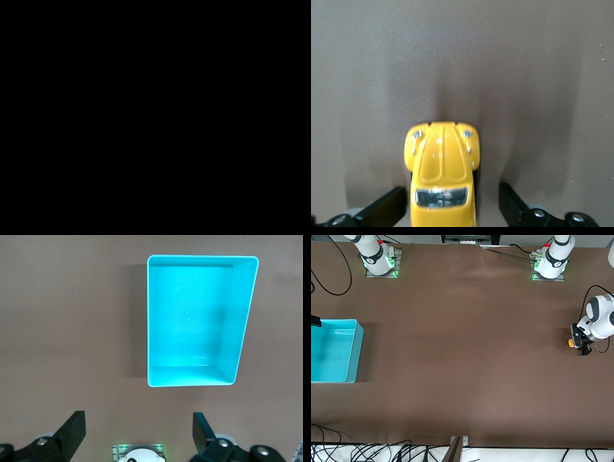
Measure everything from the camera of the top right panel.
### How far is point x=418, y=90 beyond the yellow beetle car seen at x=442, y=177 as seen from the camera?
2.2cm

### Need depth of point x=572, y=147 from the camera.
13.8cm

### What's the camera depth reading for point x=360, y=79?
12.0cm

### Estimate the camera's range to point x=409, y=115.
12.6cm

### What is the depth value of point x=484, y=174?
13.7cm

### From the camera, how far is point x=355, y=75?
12.0cm

### Tell me how far into the scene point x=352, y=189 sits, measured from the camera.
13.2cm

